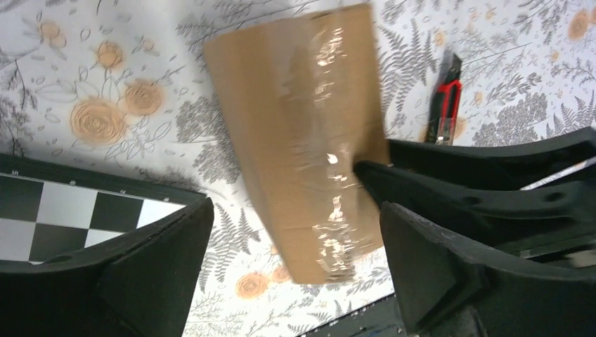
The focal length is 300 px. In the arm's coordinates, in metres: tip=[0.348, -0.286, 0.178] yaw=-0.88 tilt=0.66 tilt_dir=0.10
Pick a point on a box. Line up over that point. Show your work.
Box: pixel (296, 86)
Going straight down, the gripper lands at: (265, 177)
Error right in the image ~ 0.015 m
Error up in the image ~ 0.057 m
Image right, in the arm's axes = (cos(yaw), sin(yaw)) = (cos(-0.88), sin(-0.88)) = (0.637, -0.771)
Image up, in the arm's axes = (-sin(yaw), cos(yaw)) = (0.771, 0.637)
Move = error right * image right + error up * image up = 0.015 * (0.637, -0.771) + 0.057 * (0.771, 0.637) = (0.054, 0.025) m
Goal = tip + move = (0.348, -0.286) + (0.054, 0.025) = (0.402, -0.261) m
Length of the move = sqrt(0.054**2 + 0.025**2) = 0.060 m
Lined up already (within 0.02 m)? 0.060 >= 0.02, so no
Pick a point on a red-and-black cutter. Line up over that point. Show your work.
Red-and-black cutter: pixel (445, 100)
Going straight down, the gripper lands at: (265, 177)
Error right in the image ~ 0.254 m
Error up in the image ~ 0.029 m
Image right, in the arm's axes = (cos(yaw), sin(yaw)) = (cos(-0.88), sin(-0.88)) = (0.637, -0.771)
Image up, in the arm's axes = (-sin(yaw), cos(yaw)) = (0.771, 0.637)
Move = error right * image right + error up * image up = 0.254 * (0.637, -0.771) + 0.029 * (0.771, 0.637) = (0.184, -0.177) m
Goal = tip + move = (0.348, -0.286) + (0.184, -0.177) = (0.532, -0.463) m
Length of the move = sqrt(0.184**2 + (-0.177)**2) = 0.255 m
Lined up already (within 0.02 m)? 0.255 >= 0.02, so no
